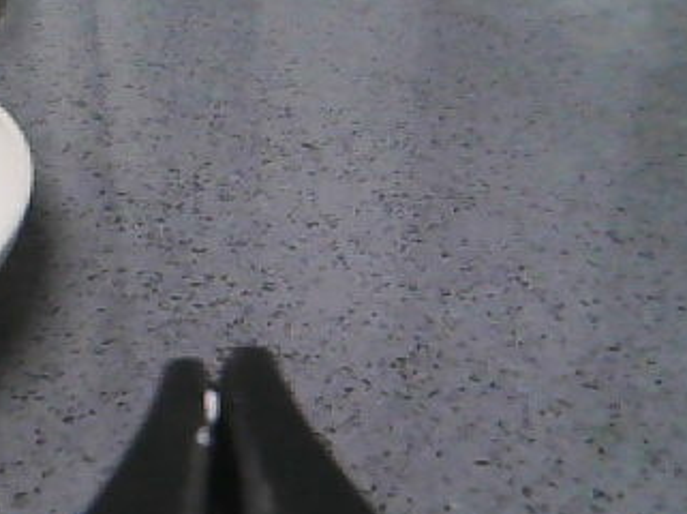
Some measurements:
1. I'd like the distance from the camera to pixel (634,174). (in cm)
36.3 cm
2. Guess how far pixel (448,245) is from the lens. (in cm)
31.1 cm
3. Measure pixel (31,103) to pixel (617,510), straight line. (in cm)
23.8 cm
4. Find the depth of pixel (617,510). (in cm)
23.1 cm
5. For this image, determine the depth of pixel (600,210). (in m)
0.339 m
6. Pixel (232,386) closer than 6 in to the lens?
yes
